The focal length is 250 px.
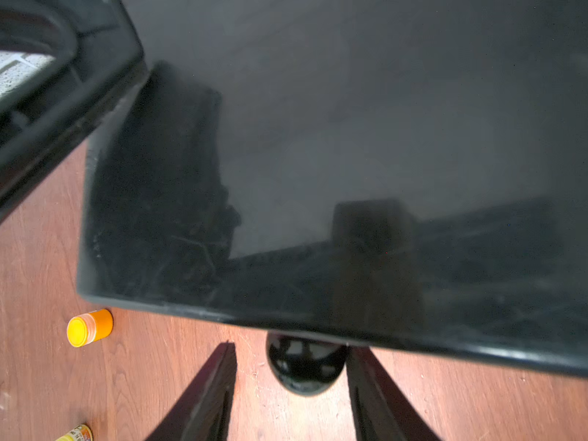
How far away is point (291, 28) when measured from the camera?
7.8 cm

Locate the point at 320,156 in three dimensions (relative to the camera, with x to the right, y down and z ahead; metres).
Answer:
(0.008, -0.017, 0.071)

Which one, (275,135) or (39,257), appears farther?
(39,257)

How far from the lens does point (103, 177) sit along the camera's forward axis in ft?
0.293

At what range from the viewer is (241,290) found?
7.2 cm

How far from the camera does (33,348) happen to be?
0.352 meters

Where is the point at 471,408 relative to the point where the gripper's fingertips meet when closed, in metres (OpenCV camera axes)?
(0.142, 0.091, 0.104)

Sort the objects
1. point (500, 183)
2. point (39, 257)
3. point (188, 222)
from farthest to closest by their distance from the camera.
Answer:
1. point (39, 257)
2. point (188, 222)
3. point (500, 183)

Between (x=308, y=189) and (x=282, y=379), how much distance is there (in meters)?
0.058

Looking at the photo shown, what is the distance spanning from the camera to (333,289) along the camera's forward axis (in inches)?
2.57

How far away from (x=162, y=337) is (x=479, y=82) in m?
0.344

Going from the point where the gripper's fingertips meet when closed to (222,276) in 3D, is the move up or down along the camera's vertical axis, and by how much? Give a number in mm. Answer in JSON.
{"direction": "up", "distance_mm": 34}

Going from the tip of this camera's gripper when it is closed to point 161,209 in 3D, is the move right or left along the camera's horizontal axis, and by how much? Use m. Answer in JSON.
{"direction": "left", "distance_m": 0.045}

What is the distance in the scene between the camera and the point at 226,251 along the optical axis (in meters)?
0.075

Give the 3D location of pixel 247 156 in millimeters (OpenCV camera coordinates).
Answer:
(-14, -19, 76)

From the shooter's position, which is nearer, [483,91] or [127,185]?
[483,91]

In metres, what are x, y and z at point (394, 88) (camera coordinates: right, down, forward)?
(0.027, -0.034, 0.067)

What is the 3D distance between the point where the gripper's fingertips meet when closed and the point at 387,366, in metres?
0.165

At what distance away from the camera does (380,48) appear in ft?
0.227

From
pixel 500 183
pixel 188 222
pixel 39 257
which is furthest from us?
pixel 39 257

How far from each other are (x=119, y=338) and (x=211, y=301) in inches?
12.78

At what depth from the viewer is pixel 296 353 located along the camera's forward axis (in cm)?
8.1

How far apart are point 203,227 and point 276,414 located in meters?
0.245

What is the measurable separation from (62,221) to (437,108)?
46.8cm

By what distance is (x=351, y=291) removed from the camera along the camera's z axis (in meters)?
0.064

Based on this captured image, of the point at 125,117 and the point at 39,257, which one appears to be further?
the point at 39,257

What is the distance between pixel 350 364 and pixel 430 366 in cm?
16.9
